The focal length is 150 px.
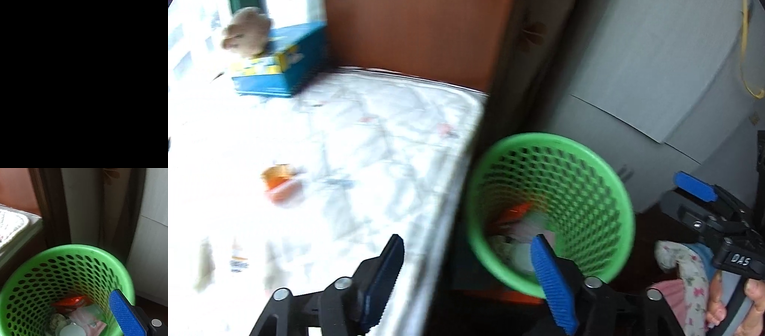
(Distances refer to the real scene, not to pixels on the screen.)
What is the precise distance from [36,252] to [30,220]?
0.284ft

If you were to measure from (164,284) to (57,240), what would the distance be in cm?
52.1

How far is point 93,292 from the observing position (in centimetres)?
43.6

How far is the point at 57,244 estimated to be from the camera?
450 millimetres

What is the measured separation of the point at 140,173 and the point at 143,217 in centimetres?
15.5

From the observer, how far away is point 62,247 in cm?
36.4

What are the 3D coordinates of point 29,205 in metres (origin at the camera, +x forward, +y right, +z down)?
(0.347, -0.131, -0.117)

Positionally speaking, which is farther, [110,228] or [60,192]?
[110,228]

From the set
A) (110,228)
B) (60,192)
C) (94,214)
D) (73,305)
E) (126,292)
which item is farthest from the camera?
(110,228)

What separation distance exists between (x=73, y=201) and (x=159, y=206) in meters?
0.266

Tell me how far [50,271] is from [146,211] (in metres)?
0.344

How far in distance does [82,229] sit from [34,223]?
0.861ft

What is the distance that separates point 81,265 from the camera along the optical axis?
38.4cm

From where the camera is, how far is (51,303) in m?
0.440

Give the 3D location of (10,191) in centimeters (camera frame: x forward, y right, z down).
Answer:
(34.7, -18.7, -16.0)

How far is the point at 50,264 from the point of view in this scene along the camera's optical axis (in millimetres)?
375

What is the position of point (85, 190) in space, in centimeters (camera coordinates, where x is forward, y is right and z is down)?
(50.1, 1.3, -21.1)

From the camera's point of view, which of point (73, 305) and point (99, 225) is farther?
point (99, 225)

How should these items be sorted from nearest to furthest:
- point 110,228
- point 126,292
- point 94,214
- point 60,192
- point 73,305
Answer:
point 126,292, point 60,192, point 73,305, point 94,214, point 110,228

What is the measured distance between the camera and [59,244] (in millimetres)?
461

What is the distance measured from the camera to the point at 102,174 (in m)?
0.524

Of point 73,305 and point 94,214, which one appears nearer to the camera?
point 73,305

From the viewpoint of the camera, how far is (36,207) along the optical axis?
342mm
